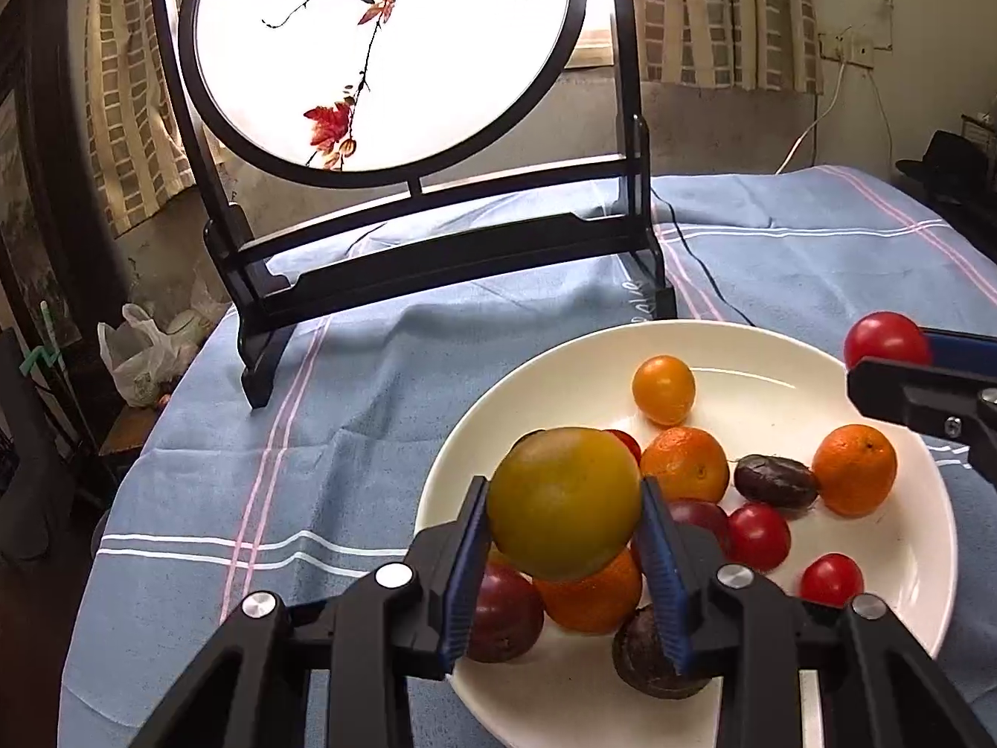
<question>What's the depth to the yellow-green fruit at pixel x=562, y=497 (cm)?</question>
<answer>9.9</answer>
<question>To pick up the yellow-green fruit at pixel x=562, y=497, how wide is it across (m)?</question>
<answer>0.037</answer>
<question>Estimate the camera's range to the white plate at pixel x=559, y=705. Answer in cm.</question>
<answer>14.6</answer>
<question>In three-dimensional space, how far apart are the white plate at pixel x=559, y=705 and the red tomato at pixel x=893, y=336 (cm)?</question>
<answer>17.6</answer>
